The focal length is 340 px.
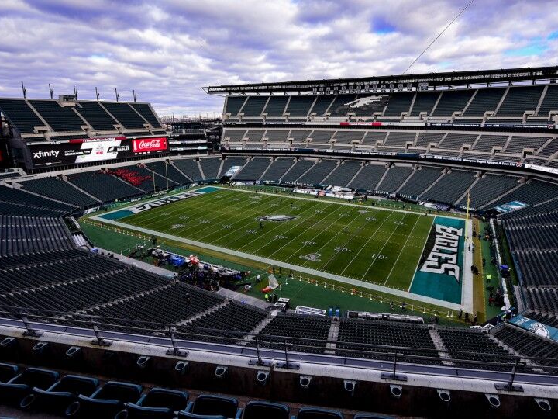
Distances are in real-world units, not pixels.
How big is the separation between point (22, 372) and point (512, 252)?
36986mm

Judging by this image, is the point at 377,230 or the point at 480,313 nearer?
the point at 480,313

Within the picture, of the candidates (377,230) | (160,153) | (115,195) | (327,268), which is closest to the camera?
(327,268)

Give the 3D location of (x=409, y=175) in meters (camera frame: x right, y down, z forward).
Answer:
(24.17, -6.22, 61.30)

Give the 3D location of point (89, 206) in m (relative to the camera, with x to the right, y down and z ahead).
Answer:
(-28.07, -0.41, 55.03)

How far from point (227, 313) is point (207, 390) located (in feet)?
52.6

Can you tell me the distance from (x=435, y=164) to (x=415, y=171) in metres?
3.79

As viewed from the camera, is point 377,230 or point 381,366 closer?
point 381,366

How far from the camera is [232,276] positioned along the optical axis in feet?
99.2

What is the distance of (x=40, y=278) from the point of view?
88.6 ft

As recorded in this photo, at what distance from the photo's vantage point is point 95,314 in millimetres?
20834

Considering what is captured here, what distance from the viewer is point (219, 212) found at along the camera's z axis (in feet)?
169

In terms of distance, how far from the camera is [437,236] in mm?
38764

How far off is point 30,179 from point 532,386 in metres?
67.8

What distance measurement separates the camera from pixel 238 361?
7371mm

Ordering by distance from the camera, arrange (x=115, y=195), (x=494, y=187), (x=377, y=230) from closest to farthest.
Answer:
(x=377, y=230), (x=494, y=187), (x=115, y=195)

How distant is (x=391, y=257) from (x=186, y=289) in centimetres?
1958

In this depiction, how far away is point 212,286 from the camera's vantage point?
95.6 ft

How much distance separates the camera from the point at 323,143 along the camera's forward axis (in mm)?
77587

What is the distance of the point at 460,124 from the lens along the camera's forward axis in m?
63.0

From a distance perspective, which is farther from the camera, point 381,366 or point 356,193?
point 356,193

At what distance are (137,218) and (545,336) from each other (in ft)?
154

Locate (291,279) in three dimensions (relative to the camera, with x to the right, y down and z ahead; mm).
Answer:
(1218, 6151, 30265)
